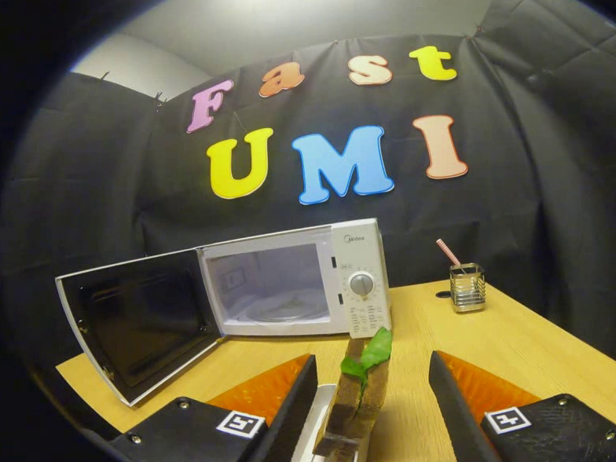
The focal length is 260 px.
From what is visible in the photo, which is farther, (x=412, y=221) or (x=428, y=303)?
(x=412, y=221)

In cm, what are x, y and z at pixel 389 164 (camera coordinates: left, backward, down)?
(-26.5, -82.5, -26.7)

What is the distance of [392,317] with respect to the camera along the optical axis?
1.727 feet

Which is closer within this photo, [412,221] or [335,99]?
[412,221]

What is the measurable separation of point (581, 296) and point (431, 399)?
0.627 metres

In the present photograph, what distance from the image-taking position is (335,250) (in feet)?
1.395

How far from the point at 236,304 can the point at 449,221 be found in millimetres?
702

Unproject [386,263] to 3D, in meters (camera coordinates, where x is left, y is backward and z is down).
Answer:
(-0.259, -0.813, 0.123)

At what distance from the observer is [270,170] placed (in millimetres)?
954

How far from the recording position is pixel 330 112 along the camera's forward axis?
896 mm

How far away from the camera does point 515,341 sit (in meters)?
0.264

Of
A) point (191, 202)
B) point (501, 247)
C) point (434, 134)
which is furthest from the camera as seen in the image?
point (191, 202)

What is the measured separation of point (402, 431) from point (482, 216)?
771mm

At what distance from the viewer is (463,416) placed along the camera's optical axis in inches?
2.21

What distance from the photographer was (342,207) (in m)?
0.870

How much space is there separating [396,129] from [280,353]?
864 millimetres

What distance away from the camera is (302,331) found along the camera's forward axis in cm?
49.4
